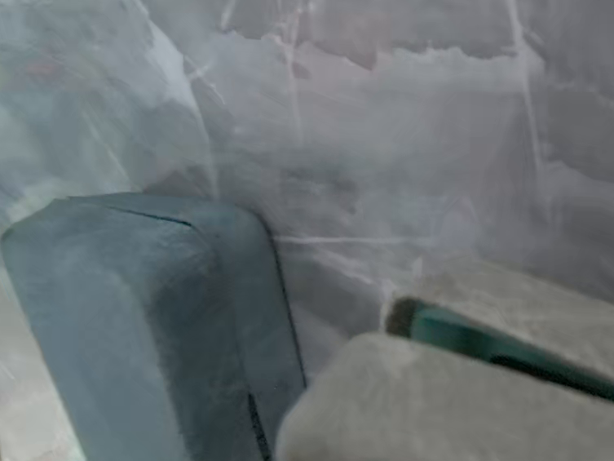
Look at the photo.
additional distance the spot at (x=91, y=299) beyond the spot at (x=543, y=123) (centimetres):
5.6
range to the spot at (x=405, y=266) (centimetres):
12.5
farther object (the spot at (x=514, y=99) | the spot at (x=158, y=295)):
spot at (x=158, y=295)
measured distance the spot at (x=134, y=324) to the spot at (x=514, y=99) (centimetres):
9.3
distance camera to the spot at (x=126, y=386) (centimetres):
15.1
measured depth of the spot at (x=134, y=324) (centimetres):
13.8
